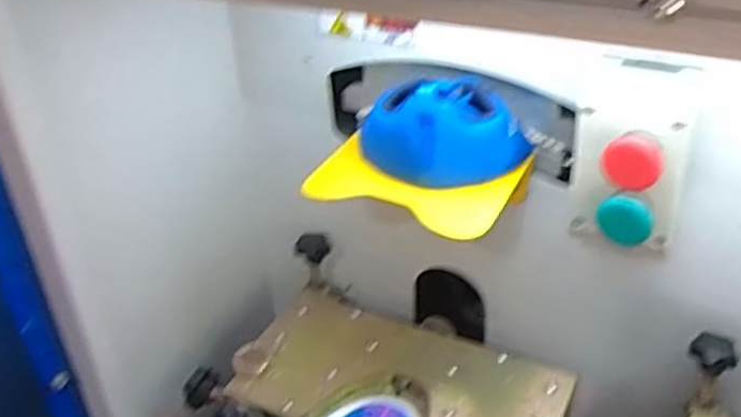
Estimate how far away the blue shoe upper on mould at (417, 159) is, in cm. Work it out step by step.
Endpoints: (304, 181), (530, 179)
Actual size ≈ 17.5 cm
Size in the image = √((530 - 304)² + (181 - 179)²) = 226 px
Focal length ≈ 720 px
Distance from the camera = focal length · actual size / size in the image = 720 · 17.5 / 226 = 55.8 cm
